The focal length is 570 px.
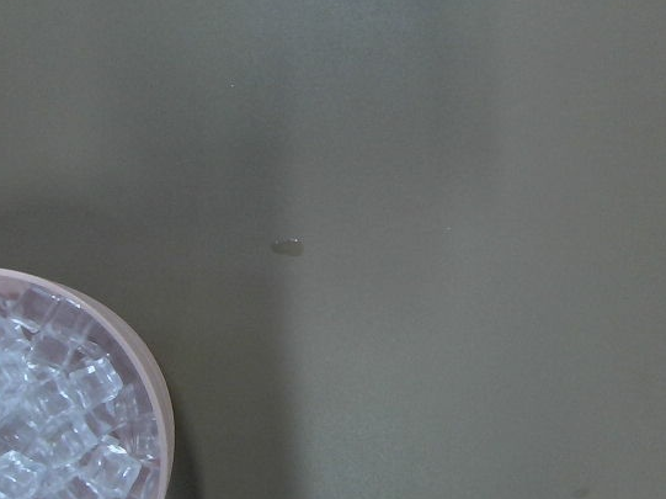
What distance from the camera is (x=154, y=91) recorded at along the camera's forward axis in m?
0.390

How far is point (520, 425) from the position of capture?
1.252ft

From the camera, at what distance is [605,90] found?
382 millimetres

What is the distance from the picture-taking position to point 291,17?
0.388 m

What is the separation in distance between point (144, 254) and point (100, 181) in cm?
5.9

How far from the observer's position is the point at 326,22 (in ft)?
1.271

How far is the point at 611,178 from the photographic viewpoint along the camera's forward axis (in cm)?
38.1

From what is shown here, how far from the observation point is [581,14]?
383 mm

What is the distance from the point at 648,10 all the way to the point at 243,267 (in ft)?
1.047

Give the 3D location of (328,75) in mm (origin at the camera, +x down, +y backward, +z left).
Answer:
(-117, -387, 3)

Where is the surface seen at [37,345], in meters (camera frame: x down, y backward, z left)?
(0.057, -0.332, 0.174)

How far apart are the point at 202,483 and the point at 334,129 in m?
0.258

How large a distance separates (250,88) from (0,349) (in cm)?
22.6

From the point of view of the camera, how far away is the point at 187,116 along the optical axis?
389 mm

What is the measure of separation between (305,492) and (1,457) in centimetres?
19.0

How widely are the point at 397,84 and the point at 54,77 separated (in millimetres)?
235

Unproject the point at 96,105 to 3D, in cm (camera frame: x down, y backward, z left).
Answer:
(-9.9, -39.1, 16.2)

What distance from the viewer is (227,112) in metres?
0.389
